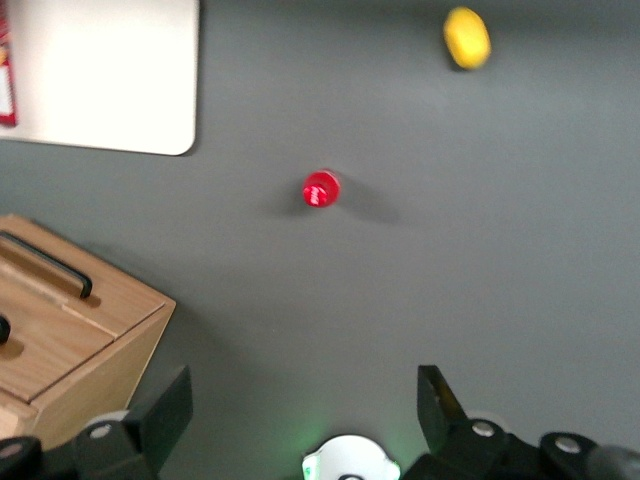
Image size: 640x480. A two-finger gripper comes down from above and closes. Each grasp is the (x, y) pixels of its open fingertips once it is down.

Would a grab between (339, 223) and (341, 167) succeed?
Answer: No

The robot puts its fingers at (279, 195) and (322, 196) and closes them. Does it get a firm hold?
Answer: No

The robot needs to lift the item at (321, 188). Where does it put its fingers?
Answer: [[317, 221], [321, 165]]

